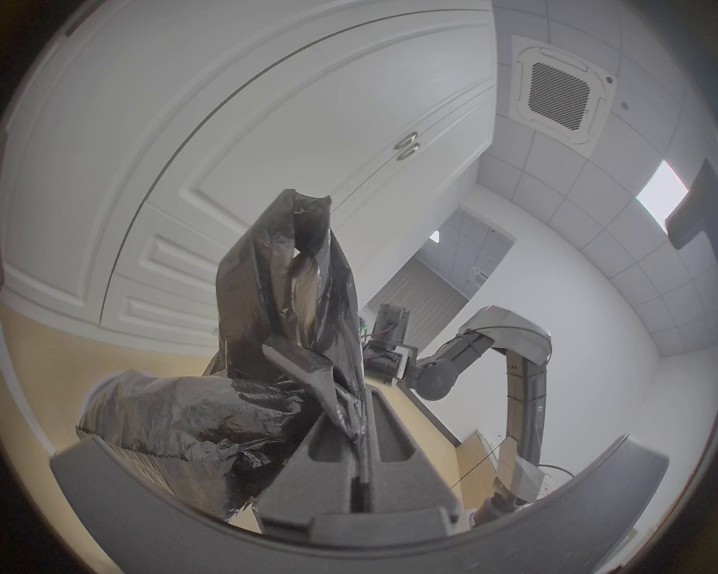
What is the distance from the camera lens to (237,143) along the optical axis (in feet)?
0.925

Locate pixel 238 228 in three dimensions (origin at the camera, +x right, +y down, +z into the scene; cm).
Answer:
(-28.4, -14.0, 40.4)

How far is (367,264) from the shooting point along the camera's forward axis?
89.5 centimetres

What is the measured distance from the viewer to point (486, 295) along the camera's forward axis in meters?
1.969

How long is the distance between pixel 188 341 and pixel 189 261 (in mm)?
308

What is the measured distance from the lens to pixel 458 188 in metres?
2.085

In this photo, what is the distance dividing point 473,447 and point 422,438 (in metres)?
0.615

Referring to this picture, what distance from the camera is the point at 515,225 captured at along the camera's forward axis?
2.008 metres

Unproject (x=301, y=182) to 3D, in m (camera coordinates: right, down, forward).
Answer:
(-0.139, -0.260, 0.435)

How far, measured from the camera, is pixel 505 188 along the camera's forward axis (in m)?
2.005

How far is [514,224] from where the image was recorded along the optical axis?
201.4cm

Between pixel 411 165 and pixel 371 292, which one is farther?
pixel 371 292

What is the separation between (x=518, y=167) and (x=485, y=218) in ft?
2.521

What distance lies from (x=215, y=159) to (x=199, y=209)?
0.108 meters

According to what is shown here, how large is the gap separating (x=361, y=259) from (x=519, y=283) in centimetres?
210.9

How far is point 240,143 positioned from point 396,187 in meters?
0.535

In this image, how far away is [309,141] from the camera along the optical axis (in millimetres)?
369

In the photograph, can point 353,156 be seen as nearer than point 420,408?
Yes

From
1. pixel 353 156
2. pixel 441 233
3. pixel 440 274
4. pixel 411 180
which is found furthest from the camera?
pixel 440 274

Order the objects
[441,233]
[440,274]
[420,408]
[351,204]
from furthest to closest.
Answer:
[440,274], [441,233], [420,408], [351,204]

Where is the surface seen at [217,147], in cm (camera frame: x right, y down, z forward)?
(-26.2, -26.2, 26.1)

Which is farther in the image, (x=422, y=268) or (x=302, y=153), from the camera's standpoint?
(x=422, y=268)

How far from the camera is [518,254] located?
1.919 m
